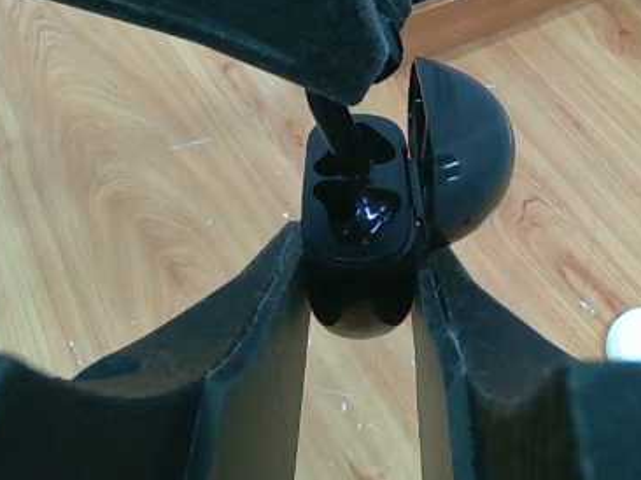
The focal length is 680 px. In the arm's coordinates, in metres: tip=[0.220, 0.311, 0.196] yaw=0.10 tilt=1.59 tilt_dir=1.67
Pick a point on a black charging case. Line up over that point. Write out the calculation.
Black charging case: at (366, 216)
Where the gripper would land: (362, 242)
Error right in the picture ≈ -0.003 m
Error up in the picture ≈ -0.013 m (as if seen from straight overhead; perspective puts the point's pixel above the landing spot)
Picture right, in the arm's axes = (cos(yaw), sin(yaw)) = (cos(0.10), sin(0.10)) = (0.995, 0.100)
Picture up, in the arm's axes = (-sin(yaw), cos(yaw)) = (-0.100, 0.995)
Move = error right · picture right + error up · picture up = -0.003 · (0.995, 0.100) + (-0.013) · (-0.100, 0.995) = (-0.002, -0.013) m
Goal = tip + move = (0.220, 0.311) + (-0.002, -0.013) = (0.218, 0.298) m
Distance to move = √((-0.002)² + (-0.013)²) = 0.013 m
Lined up before the move (within 0.02 m)? 0.013 < 0.02, so yes
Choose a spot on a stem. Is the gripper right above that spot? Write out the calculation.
Stem: at (347, 134)
Where the gripper would land: (362, 242)
Error right in the picture ≈ -0.008 m
Error up in the picture ≈ 0.001 m
Picture right, in the arm's axes = (cos(yaw), sin(yaw)) = (cos(0.10), sin(0.10)) = (0.995, 0.100)
Picture up, in the arm's axes = (-sin(yaw), cos(yaw)) = (-0.100, 0.995)
Move = error right · picture right + error up · picture up = -0.008 · (0.995, 0.100) + 0.001 · (-0.100, 0.995) = (-0.008, 0.000) m
Goal = tip + move = (0.220, 0.311) + (-0.008, 0.000) = (0.212, 0.311) m
Distance to move = √((-0.008)² + 0.000²) = 0.008 m
Lined up (within 0.02 m)? 0.008 < 0.02, so yes
